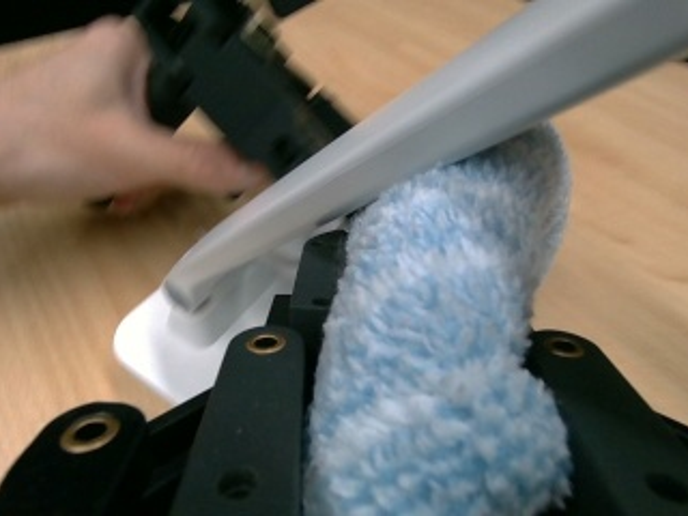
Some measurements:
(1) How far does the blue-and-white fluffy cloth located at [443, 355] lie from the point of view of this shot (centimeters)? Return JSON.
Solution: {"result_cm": 6.4}
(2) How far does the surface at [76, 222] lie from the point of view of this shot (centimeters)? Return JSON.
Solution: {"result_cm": 25.0}
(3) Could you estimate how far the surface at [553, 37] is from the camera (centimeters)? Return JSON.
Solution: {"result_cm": 6.4}
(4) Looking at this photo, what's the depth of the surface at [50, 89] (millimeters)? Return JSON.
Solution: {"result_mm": 178}
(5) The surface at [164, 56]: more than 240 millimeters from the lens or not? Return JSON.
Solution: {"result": false}
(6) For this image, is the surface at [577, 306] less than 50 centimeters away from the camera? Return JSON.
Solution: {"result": true}
